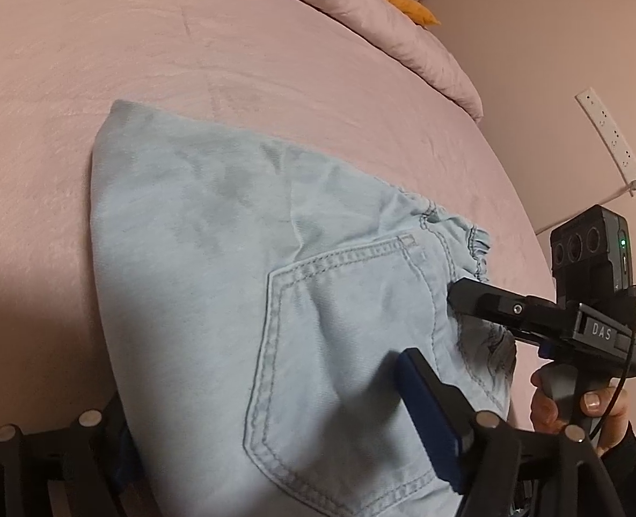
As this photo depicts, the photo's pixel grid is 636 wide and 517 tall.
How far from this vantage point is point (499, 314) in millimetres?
164

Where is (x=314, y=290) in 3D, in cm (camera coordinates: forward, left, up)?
(12.2, 0.1, -1.2)

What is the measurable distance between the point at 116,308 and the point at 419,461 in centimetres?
12.4

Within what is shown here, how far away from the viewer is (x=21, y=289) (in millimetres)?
72

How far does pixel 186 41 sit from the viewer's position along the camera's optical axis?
0.578 ft

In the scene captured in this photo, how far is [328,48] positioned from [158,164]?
0.314 m

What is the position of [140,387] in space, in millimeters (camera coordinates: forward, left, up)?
(74, 47, -35)

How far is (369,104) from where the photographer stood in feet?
1.034

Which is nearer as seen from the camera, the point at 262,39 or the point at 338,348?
the point at 338,348

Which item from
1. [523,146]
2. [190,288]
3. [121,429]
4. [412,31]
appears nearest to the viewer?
[121,429]

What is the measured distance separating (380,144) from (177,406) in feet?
0.872

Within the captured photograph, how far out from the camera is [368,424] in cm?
10.8

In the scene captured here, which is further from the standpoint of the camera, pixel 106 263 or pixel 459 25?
pixel 459 25

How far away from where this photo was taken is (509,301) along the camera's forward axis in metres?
0.162

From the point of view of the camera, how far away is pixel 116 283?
82mm

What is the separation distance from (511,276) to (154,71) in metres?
0.459

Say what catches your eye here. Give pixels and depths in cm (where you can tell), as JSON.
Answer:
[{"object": "pink wall", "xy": [562, 23]}, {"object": "rumpled pink quilt", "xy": [397, 20], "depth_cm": 49.4}, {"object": "white power strip", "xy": [611, 141]}, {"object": "bed", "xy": [25, 103]}]

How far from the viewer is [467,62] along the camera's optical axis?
110.6cm
